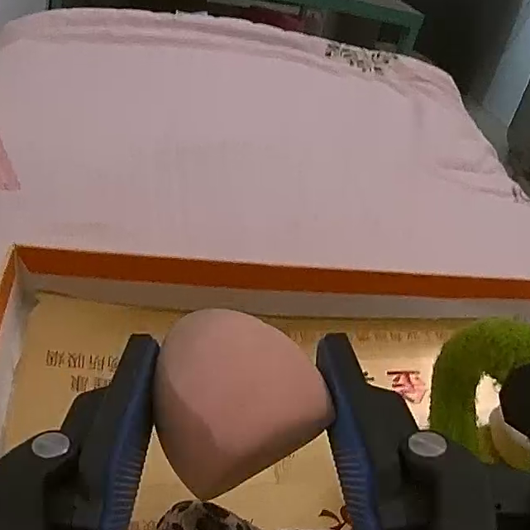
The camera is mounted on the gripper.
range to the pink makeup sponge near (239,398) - 3.7 in
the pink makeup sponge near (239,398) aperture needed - 1.4 in
